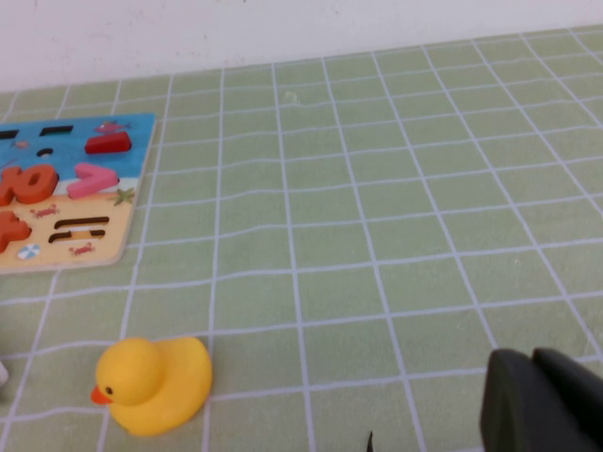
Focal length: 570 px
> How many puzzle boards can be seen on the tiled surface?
One
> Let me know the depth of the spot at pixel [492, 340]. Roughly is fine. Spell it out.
Thirty-three centimetres
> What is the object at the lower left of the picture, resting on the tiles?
A yellow toy duck
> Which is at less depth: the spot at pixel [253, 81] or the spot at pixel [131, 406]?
The spot at pixel [131, 406]
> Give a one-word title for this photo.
Tiles
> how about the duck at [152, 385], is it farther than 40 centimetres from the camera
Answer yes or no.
No
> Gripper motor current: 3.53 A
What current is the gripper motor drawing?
The gripper motor is drawing 3.53 A.
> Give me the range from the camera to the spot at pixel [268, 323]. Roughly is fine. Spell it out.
Thirty-five centimetres
